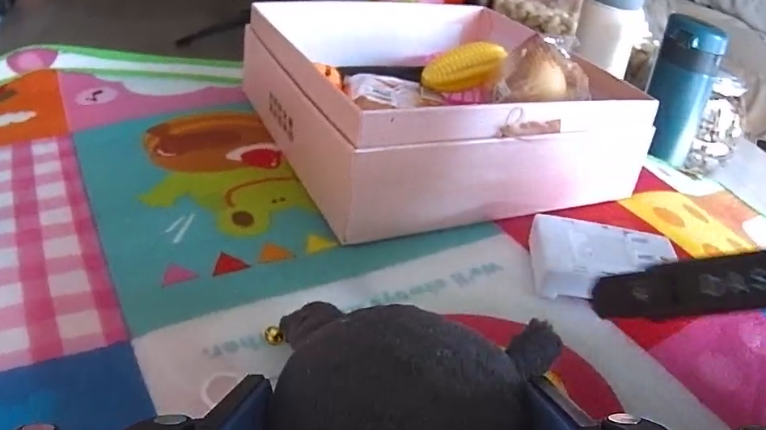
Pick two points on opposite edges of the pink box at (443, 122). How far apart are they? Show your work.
Real size: about 23.4 cm
Edges: (264, 122), (653, 122)
Size in pixels = 653 - 264 = 389 px
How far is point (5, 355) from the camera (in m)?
0.195
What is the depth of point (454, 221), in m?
0.306
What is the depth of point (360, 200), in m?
0.273
